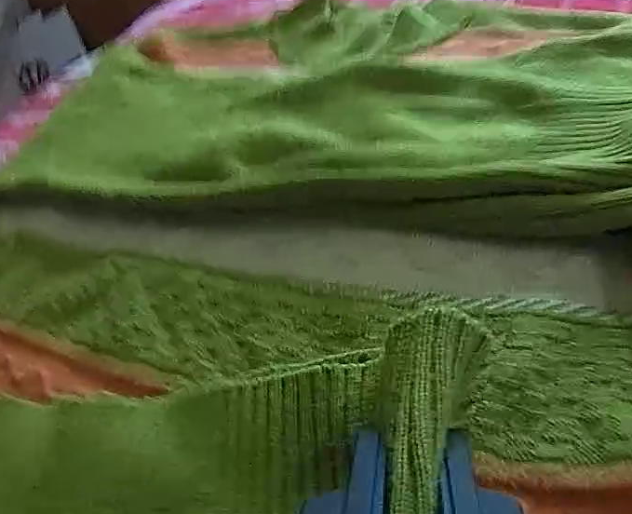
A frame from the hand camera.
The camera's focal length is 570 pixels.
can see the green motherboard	NO.
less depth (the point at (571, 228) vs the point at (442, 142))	point at (571, 228)
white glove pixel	Not in frame.
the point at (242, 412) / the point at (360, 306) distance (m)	0.041
